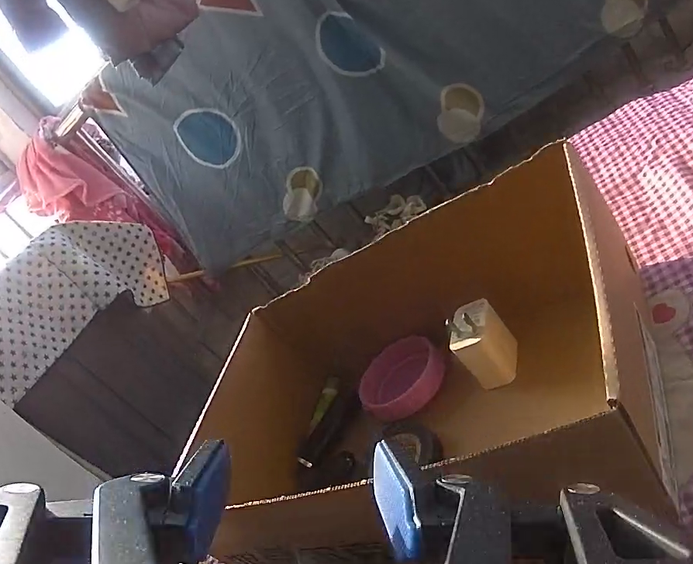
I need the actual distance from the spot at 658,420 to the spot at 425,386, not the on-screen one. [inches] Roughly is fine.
approx 8 in
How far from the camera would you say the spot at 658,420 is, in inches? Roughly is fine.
Around 9 in.
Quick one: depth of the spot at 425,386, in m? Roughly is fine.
Its depth is about 0.40 m.
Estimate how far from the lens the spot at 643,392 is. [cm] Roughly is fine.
21 cm, roughly.
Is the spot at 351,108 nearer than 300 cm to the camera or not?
Yes.
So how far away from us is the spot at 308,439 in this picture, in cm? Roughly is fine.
Roughly 45 cm from the viewpoint.
